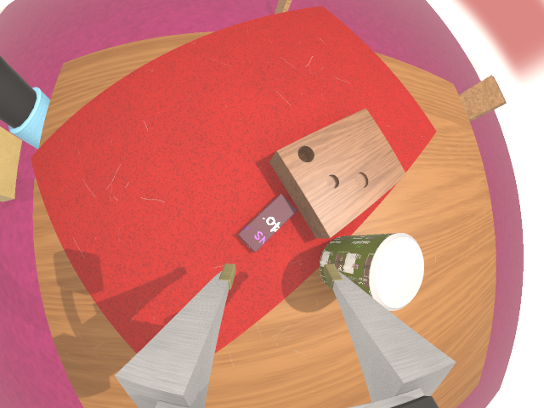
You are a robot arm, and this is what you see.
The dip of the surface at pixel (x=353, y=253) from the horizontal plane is 90 degrees.
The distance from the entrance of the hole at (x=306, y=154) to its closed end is 1 inch.
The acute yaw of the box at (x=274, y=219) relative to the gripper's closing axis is 45 degrees.
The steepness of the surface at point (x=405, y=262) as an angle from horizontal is 0 degrees.
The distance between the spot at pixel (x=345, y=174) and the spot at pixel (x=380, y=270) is 5 inches.
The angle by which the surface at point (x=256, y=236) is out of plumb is 90 degrees.
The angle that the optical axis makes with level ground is 74 degrees.
